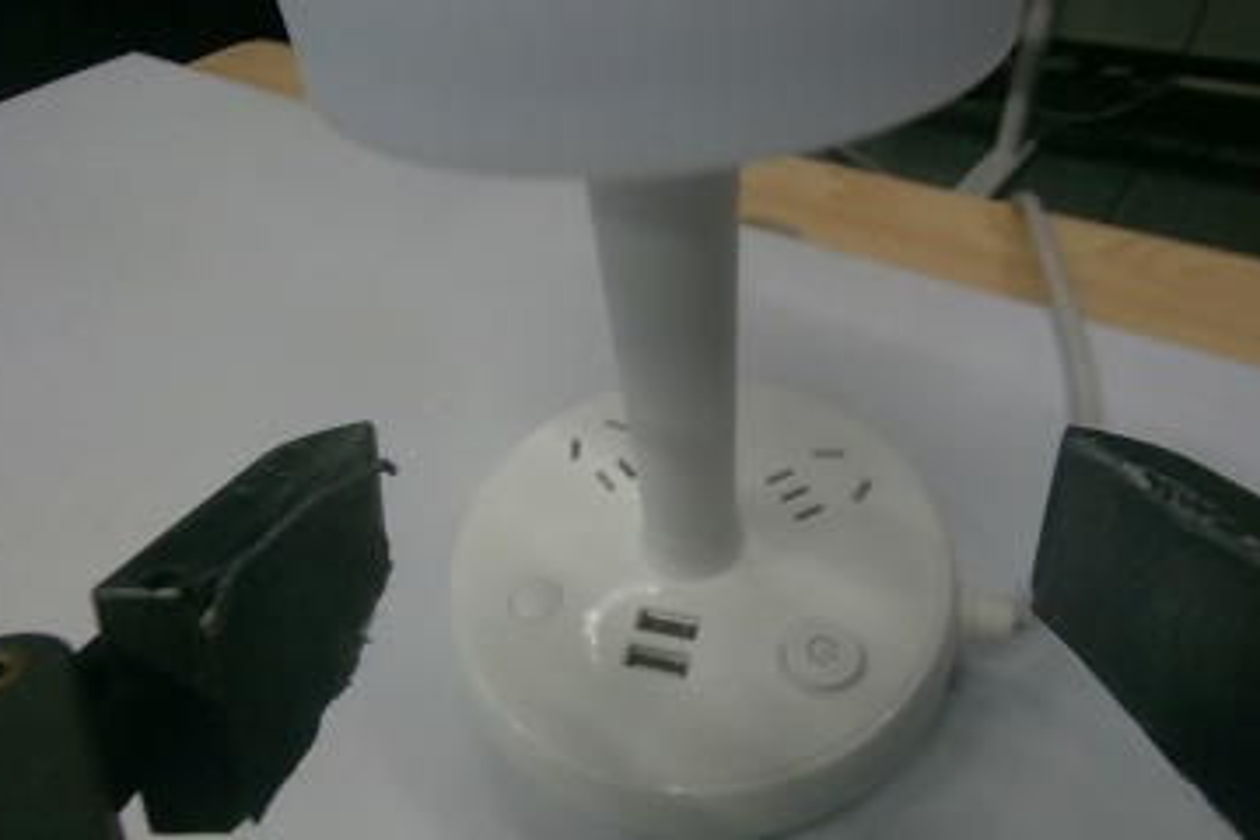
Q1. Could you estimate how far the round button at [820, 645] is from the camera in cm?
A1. 15.6

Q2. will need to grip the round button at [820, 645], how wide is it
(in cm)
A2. 1.6

